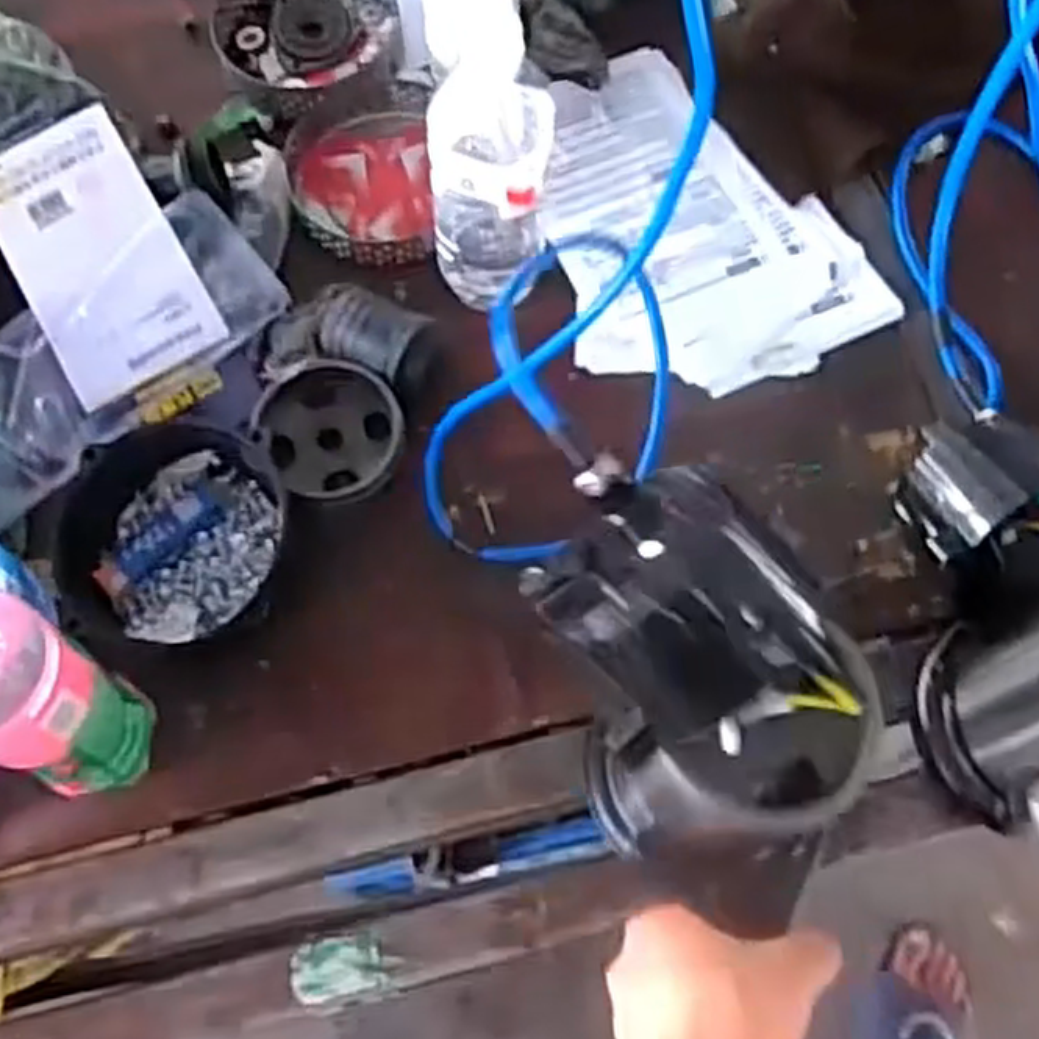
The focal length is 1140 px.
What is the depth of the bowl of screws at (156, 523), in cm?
63.1
